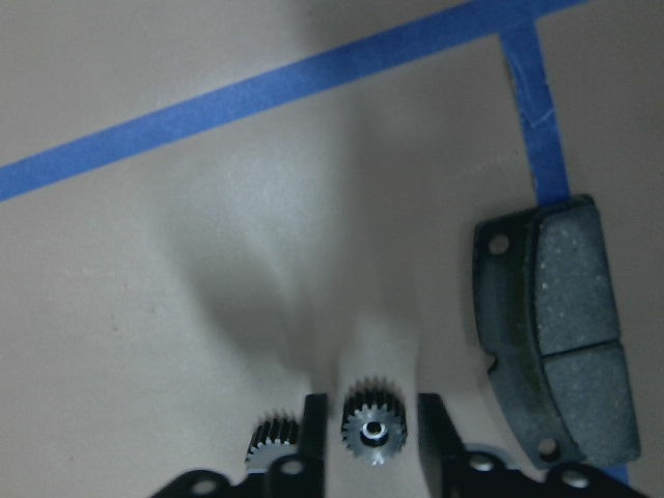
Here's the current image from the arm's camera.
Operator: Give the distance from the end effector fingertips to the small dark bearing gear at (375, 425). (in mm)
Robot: 4 millimeters
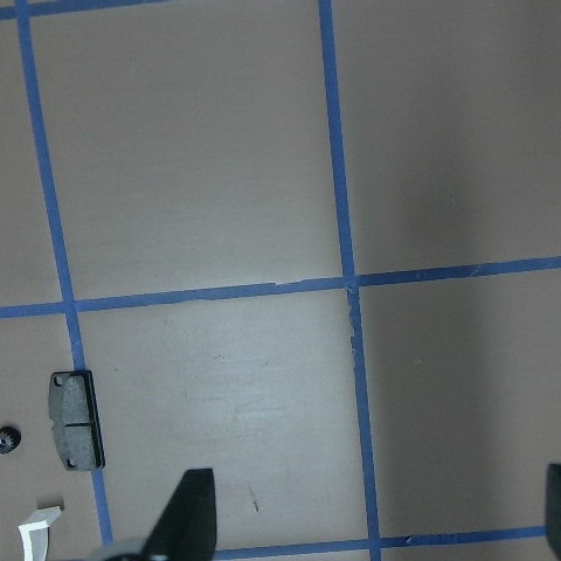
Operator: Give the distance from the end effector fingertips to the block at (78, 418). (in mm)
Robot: 386 millimeters
